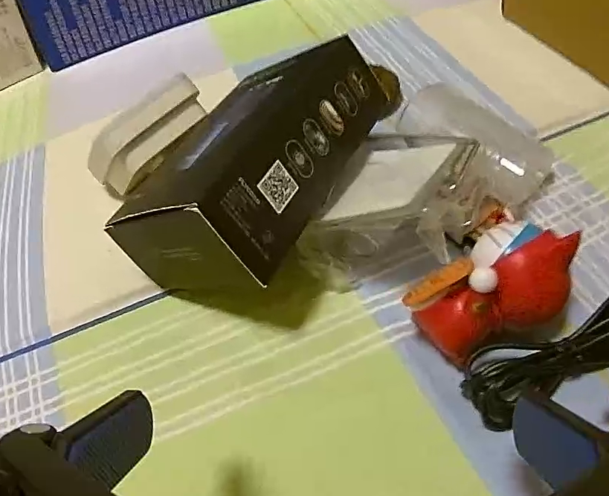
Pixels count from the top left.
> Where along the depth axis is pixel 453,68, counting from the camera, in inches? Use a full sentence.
Pixel 453,68 lies at roughly 14.1 in from the camera.
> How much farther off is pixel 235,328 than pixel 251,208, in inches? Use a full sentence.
The range offset of pixel 235,328 beyond pixel 251,208 is 1.5 in.
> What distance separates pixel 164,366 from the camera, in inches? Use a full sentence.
Pixel 164,366 sits 9.4 in from the camera.
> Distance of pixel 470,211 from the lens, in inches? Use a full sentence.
In camera coordinates, pixel 470,211 has a depth of 9.4 in.
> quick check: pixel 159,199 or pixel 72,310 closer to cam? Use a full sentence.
Between pixel 72,310 and pixel 159,199, the nearer to the camera turns out to be pixel 159,199.
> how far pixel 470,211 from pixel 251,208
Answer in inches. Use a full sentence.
The real-world distance between pixel 470,211 and pixel 251,208 is approximately 3.9 in.
